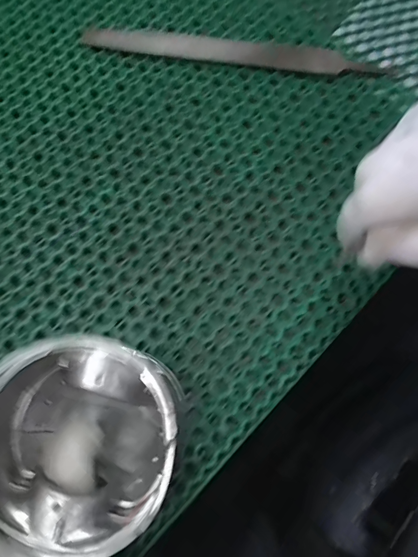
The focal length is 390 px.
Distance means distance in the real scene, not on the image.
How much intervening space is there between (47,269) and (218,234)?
0.392 ft

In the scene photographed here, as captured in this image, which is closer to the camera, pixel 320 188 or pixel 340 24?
pixel 320 188

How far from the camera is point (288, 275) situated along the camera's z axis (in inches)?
10.22

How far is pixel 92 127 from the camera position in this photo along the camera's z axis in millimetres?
290

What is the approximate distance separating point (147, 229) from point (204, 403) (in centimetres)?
12.2

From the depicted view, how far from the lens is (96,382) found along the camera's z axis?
18.0 centimetres

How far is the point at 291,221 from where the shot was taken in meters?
0.268

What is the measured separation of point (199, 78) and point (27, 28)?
15.0 cm

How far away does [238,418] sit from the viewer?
238 millimetres

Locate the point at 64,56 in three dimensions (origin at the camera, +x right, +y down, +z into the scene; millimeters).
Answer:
(-114, -176, 307)

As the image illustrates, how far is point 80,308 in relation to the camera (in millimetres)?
258

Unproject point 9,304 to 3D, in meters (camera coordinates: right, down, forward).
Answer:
(-0.133, 0.018, 0.259)

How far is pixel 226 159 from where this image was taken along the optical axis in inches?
11.08

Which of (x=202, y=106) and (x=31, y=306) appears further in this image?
(x=202, y=106)

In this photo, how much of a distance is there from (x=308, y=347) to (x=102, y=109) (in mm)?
230

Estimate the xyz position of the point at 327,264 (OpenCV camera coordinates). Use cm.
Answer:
(7.9, -0.9, 25.9)

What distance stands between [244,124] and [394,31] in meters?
0.147

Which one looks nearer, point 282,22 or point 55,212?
point 55,212

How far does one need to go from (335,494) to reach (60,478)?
9.07 inches

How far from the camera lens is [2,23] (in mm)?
317

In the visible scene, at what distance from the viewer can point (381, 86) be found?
0.955ft
